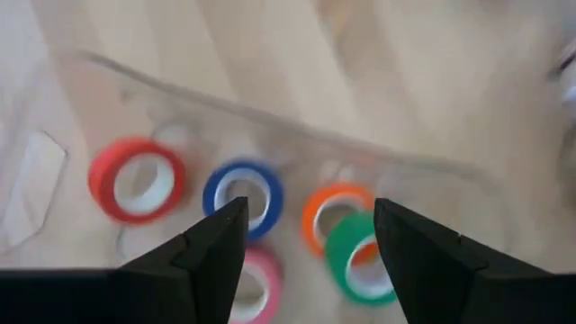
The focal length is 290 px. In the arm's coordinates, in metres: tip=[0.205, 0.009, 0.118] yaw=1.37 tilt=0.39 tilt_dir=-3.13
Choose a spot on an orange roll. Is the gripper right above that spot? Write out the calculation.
Orange roll: at (332, 214)
Where the gripper would land: (313, 186)
Error right in the image: about 0.014 m
Error up in the image: about -0.020 m
Image right, in the arm's axes = (cos(yaw), sin(yaw)) = (cos(1.37), sin(1.37)) = (0.199, 0.980)
Image up, in the arm's axes = (-sin(yaw), cos(yaw)) = (-0.980, 0.199)
Move = error right * image right + error up * image up = 0.014 * (0.199, 0.980) + (-0.020) * (-0.980, 0.199) = (0.022, 0.010) m
Goal = tip + move = (0.205, 0.009) + (0.022, 0.010) = (0.227, 0.019) m
Distance to move = sqrt(0.022^2 + 0.010^2) = 0.024 m
Lined up (within 0.02 m)? 0.024 >= 0.02, so no
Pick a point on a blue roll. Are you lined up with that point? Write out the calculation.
Blue roll: at (272, 191)
Where the gripper would land: (313, 186)
Error right in the image: about -0.030 m
Error up in the image: about -0.001 m
Image right, in the arm's axes = (cos(yaw), sin(yaw)) = (cos(1.37), sin(1.37)) = (0.199, 0.980)
Image up, in the arm's axes = (-sin(yaw), cos(yaw)) = (-0.980, 0.199)
Move = error right * image right + error up * image up = -0.030 * (0.199, 0.980) + (-0.001) * (-0.980, 0.199) = (-0.005, -0.030) m
Goal = tip + move = (0.205, 0.009) + (-0.005, -0.030) = (0.200, -0.021) m
Distance to move = sqrt((-0.005)^2 + (-0.030)^2) = 0.030 m
Lined up (within 0.02 m)? 0.030 >= 0.02, so no
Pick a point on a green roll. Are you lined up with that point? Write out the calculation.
Green roll: at (360, 255)
Where the gripper would land: (313, 186)
Error right in the image: about 0.031 m
Error up in the image: about -0.043 m
Image right, in the arm's axes = (cos(yaw), sin(yaw)) = (cos(1.37), sin(1.37)) = (0.199, 0.980)
Image up, in the arm's axes = (-sin(yaw), cos(yaw)) = (-0.980, 0.199)
Move = error right * image right + error up * image up = 0.031 * (0.199, 0.980) + (-0.043) * (-0.980, 0.199) = (0.048, 0.022) m
Goal = tip + move = (0.205, 0.009) + (0.048, 0.022) = (0.253, 0.031) m
Distance to move = sqrt(0.048^2 + 0.022^2) = 0.053 m
Lined up (within 0.02 m)? 0.053 >= 0.02, so no
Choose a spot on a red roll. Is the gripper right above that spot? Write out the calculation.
Red roll: at (138, 178)
Where the gripper would land: (313, 186)
Error right in the image: about -0.150 m
Error up in the image: about 0.006 m
Image right, in the arm's axes = (cos(yaw), sin(yaw)) = (cos(1.37), sin(1.37)) = (0.199, 0.980)
Image up, in the arm's axes = (-sin(yaw), cos(yaw)) = (-0.980, 0.199)
Move = error right * image right + error up * image up = -0.150 * (0.199, 0.980) + 0.006 * (-0.980, 0.199) = (-0.036, -0.146) m
Goal = tip + move = (0.205, 0.009) + (-0.036, -0.146) = (0.169, -0.137) m
Distance to move = sqrt((-0.036)^2 + (-0.146)^2) = 0.150 m
Lined up (within 0.02 m)? 0.150 >= 0.02, so no
